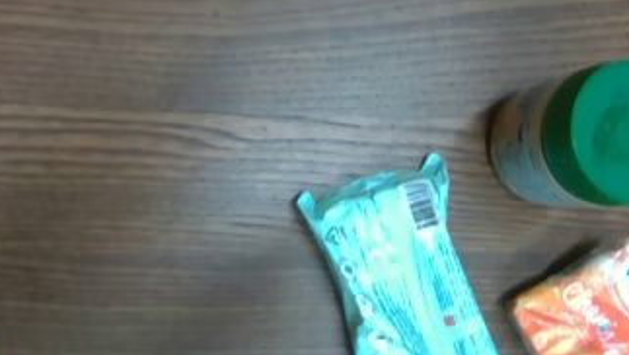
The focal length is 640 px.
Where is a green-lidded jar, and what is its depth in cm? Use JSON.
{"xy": [594, 135], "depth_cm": 27.5}
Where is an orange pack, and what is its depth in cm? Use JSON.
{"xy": [598, 313], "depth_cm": 32.3}
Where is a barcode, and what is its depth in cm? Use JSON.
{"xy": [417, 192], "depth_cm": 32.2}
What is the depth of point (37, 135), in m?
0.310
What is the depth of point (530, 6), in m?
0.366
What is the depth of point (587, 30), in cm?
37.2
